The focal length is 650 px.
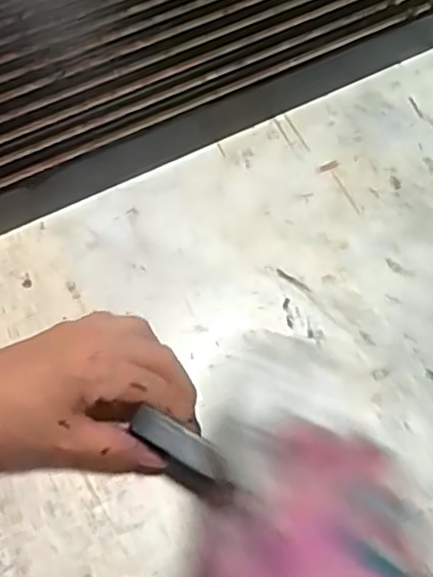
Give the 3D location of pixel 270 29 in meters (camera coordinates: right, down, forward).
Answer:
(0.039, -0.184, 0.444)

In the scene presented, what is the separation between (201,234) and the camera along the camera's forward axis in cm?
44.6

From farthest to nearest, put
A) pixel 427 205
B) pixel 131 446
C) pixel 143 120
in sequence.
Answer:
pixel 427 205 → pixel 143 120 → pixel 131 446

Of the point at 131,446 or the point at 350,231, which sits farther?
the point at 350,231

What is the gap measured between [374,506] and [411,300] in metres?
0.198

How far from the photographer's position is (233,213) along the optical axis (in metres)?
0.451

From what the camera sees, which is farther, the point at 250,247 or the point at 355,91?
the point at 355,91

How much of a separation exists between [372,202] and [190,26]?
18.2cm

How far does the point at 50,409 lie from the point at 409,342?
22.8 cm

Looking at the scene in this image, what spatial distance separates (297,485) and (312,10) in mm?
331

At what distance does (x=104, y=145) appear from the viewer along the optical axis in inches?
16.18

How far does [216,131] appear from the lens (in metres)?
0.459

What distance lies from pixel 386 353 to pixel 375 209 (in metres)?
0.102

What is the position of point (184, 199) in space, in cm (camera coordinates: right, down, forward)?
(-2.2, -6.3, 45.2)

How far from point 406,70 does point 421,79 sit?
14 millimetres

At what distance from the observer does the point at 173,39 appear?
17.24 inches

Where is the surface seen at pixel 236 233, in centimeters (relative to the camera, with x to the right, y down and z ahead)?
(1.4, -3.9, 44.6)

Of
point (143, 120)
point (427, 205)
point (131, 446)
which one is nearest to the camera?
point (131, 446)

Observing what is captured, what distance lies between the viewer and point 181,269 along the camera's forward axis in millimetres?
439

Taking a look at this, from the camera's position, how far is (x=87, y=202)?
0.454 meters

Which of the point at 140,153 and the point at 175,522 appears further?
the point at 140,153

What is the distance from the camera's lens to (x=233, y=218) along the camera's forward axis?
450mm

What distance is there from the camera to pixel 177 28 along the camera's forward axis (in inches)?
17.36
